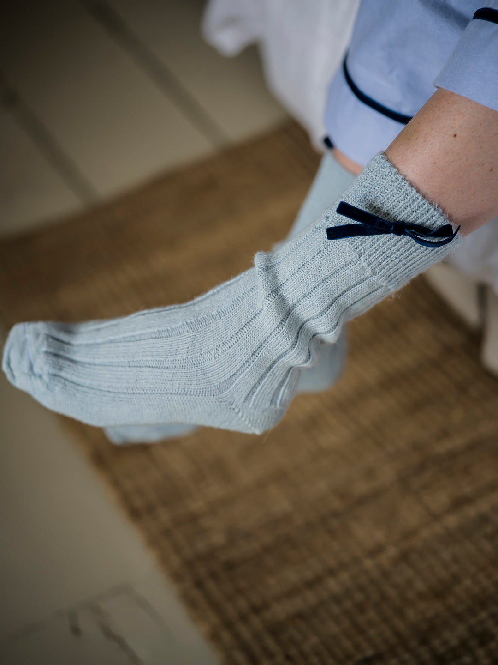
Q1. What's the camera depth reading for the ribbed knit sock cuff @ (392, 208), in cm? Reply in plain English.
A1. Close to 64.6 cm.

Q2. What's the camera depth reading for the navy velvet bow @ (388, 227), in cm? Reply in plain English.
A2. Close to 64.2 cm.

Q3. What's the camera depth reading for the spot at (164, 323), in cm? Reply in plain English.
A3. Close to 73.3 cm.

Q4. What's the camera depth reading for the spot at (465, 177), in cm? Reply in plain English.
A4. Close to 63.3 cm.

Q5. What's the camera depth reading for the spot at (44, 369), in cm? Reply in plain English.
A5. Close to 75.3 cm.

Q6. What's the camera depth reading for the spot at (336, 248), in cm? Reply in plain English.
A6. Close to 66.1 cm.

